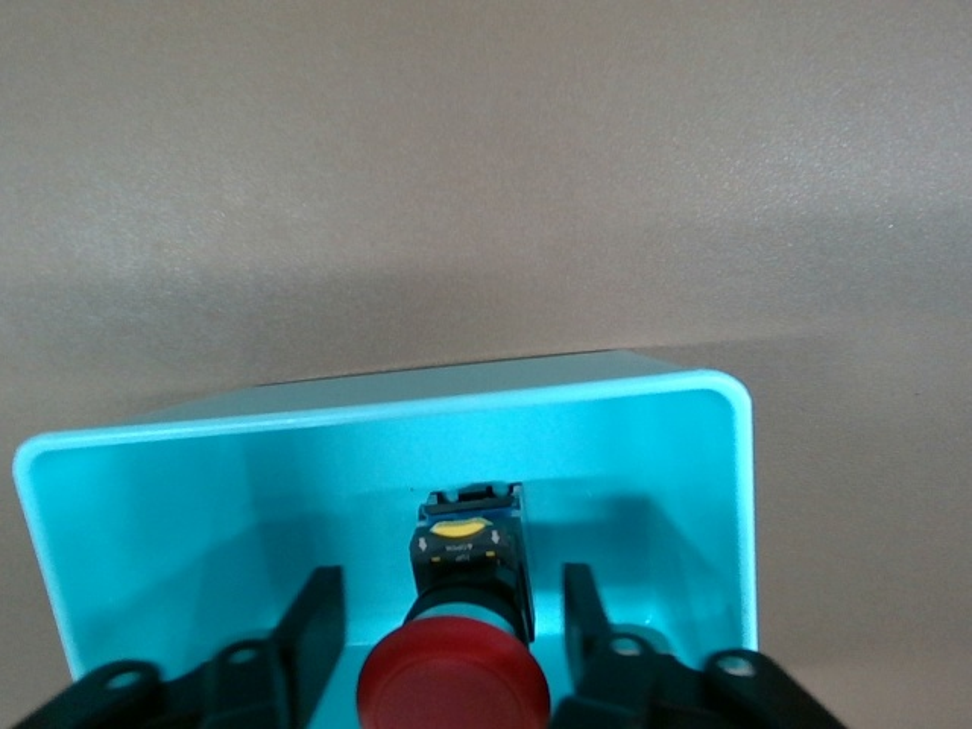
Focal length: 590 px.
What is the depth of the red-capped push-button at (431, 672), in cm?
11.2
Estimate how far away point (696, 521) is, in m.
0.139
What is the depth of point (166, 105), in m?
0.169
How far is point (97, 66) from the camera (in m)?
0.168
